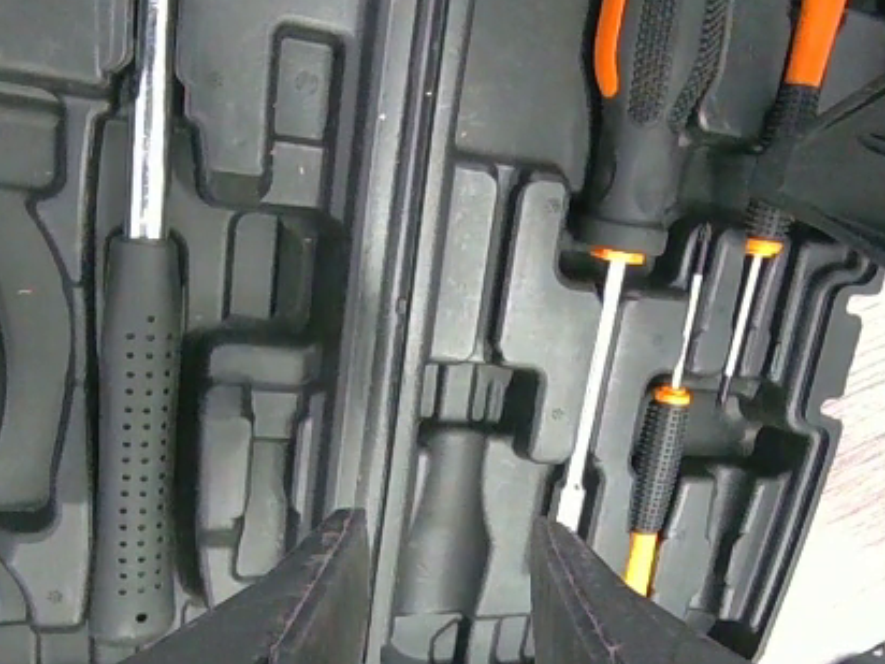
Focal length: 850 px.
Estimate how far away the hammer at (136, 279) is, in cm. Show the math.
True span ~ 1.6 cm
Edges: (108, 278), (179, 281)
Span in pixels = sqrt((179 - 108)**2 + (281 - 278)**2) = 71 px
Depth = focal length * true span / span in pixels = 850 * 1.6 / 71 = 19.2 cm
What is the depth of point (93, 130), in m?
0.191
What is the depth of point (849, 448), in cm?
31.6
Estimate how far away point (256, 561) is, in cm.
23.0
